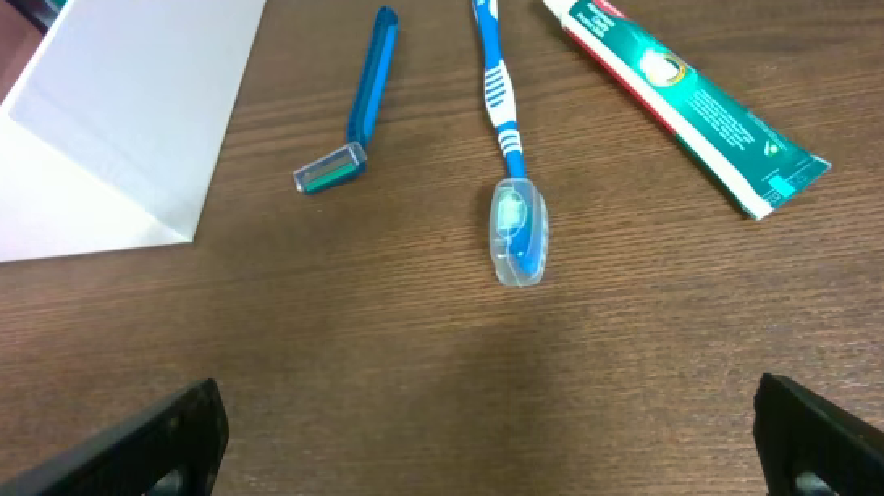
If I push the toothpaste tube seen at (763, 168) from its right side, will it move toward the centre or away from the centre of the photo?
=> toward the centre
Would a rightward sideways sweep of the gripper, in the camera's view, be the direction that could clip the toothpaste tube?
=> yes
